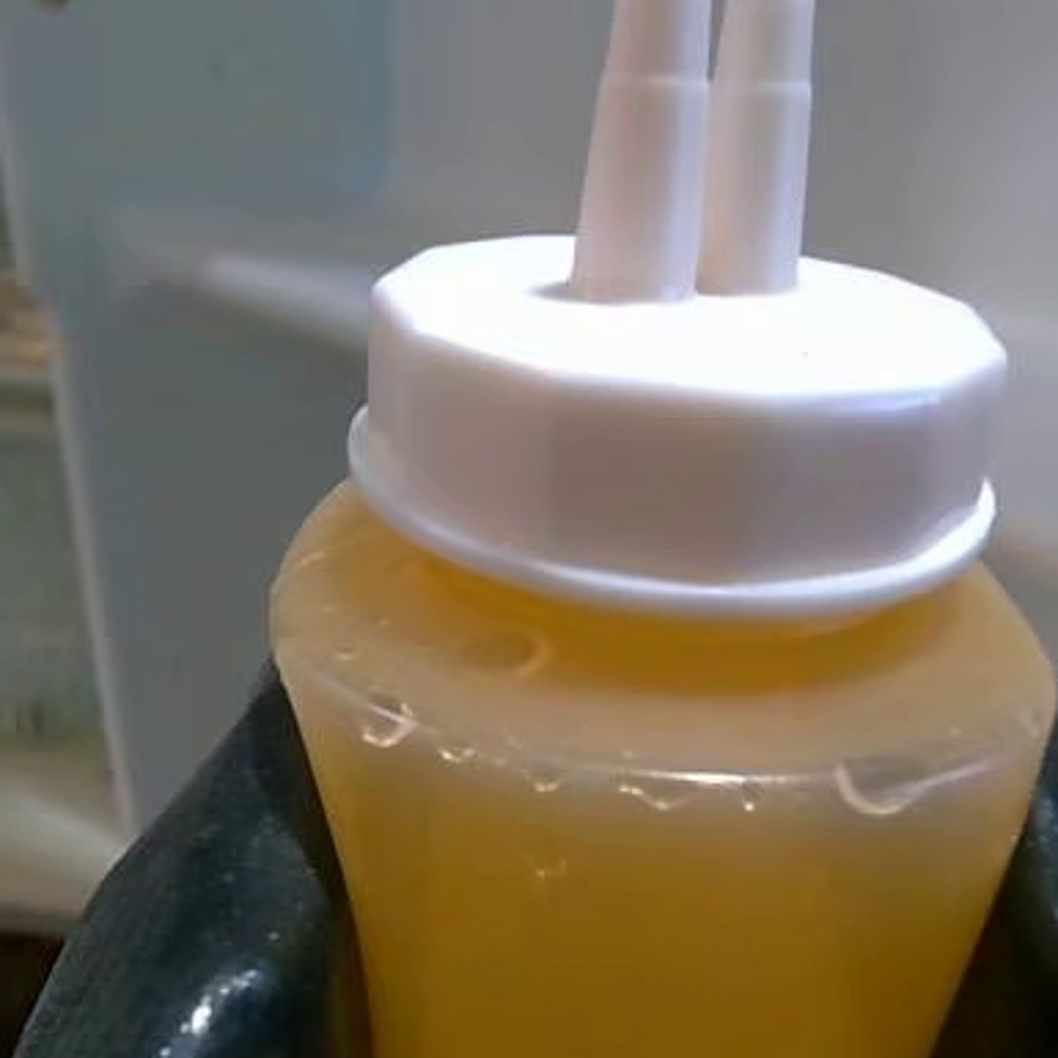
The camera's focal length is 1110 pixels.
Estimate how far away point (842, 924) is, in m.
0.057
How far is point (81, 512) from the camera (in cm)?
26.9
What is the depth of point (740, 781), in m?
0.054
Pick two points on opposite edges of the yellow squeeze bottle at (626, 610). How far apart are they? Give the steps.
Actual size ≈ 4.2 cm
Edges: (279, 663), (975, 557)
Apparent size = √((975 − 279)² + (663 − 557)²) = 704 px
